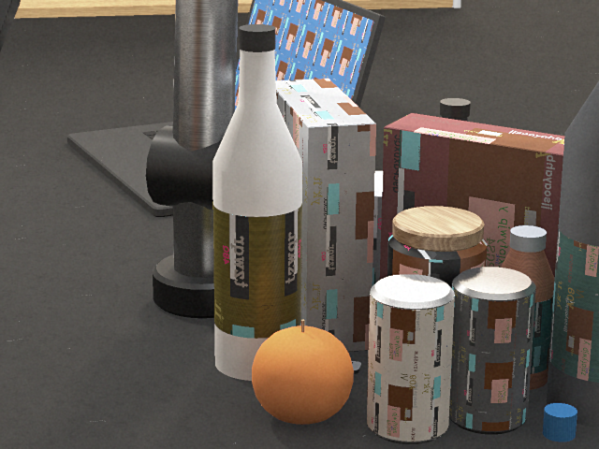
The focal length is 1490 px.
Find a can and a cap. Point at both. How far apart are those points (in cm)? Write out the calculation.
Can: pixel (410, 358), depth ≈ 114.7 cm
Cap: pixel (560, 422), depth ≈ 117.6 cm
Difference across the image ≈ 13.2 cm
Depth difference = 117.6 - 114.7 = 2.9 cm
Straight-line distance = sqrt(difference across the image^2 + depth difference^2) = sqrt(13.2^2 + 2.9^2) = 13.5 cm
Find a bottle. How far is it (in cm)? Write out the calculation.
Pixel: (255, 215)
Opposite edges: (213, 202), (301, 202)
Size in the image = 301 - 213 = 88 px
True size ≈ 7.4 cm
Depth = focal length * true size / size in the image = 1490 * 7.4 / 88 = 125.3 cm
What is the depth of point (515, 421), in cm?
119.1
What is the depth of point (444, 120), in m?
1.357
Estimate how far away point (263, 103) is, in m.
1.226
